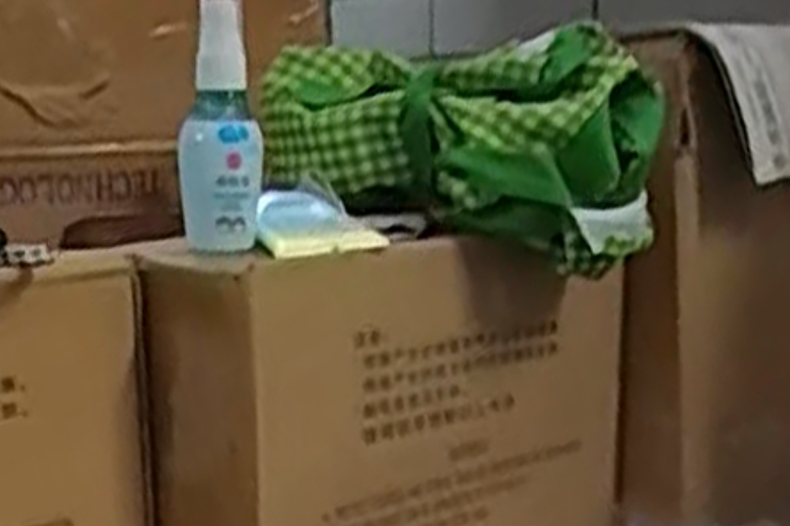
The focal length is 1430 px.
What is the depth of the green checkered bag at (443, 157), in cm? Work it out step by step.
Endpoints: (258, 121), (664, 121)
Physical size ≈ 20.7 cm
Size in the image = 664 − 258 = 406 px
Depth = focal length × physical size ÷ size in the image = 1430 × 20.7 ÷ 406 = 72.9 cm
